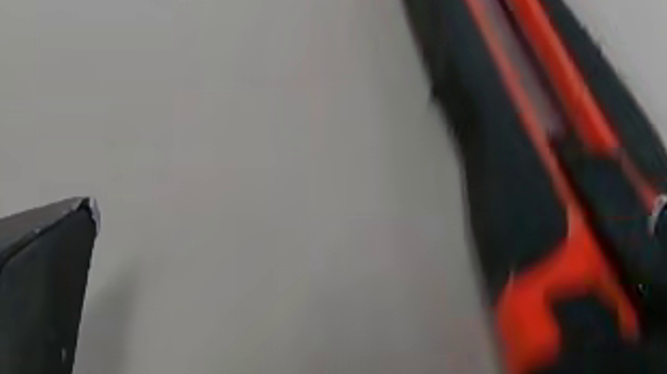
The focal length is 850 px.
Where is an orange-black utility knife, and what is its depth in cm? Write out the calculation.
Pixel: (569, 169)
Endpoints: (469, 197), (661, 144)
Size in pixels = sqrt((661 - 469)**2 + (197 - 144)**2) = 199 px
Actual size ~ 3.6 cm
Distance = focal length * actual size / size in pixels = 850 * 3.6 / 199 = 15.4 cm
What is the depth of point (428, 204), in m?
0.146
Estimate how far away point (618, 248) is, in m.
0.128
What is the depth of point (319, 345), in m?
0.124
